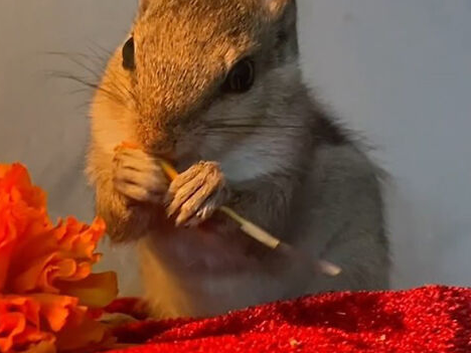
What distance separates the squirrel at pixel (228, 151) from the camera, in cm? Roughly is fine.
Approximately 30 cm
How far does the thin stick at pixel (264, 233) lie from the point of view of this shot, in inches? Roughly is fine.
Approximately 11 in
